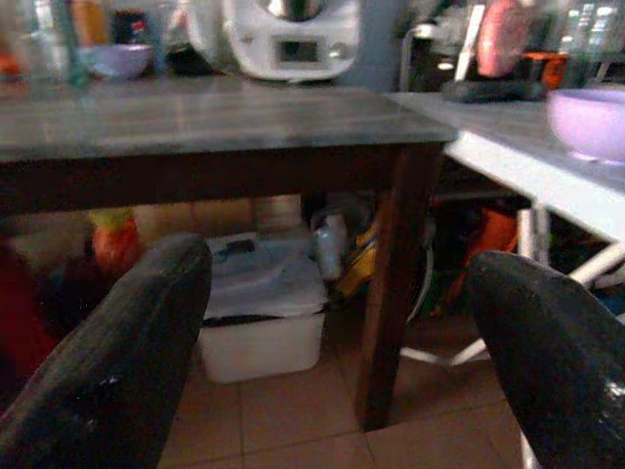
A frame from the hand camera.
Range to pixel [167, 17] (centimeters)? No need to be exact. Approximately 94 centimeters
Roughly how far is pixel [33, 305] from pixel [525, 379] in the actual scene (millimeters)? Approximately 953 millimeters
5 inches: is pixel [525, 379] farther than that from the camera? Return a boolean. False
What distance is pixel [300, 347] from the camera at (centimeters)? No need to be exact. Approximately 103 centimeters
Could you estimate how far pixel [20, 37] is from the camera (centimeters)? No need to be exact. Approximately 66 centimeters
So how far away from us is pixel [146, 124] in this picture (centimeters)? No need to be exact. Approximately 55 centimeters
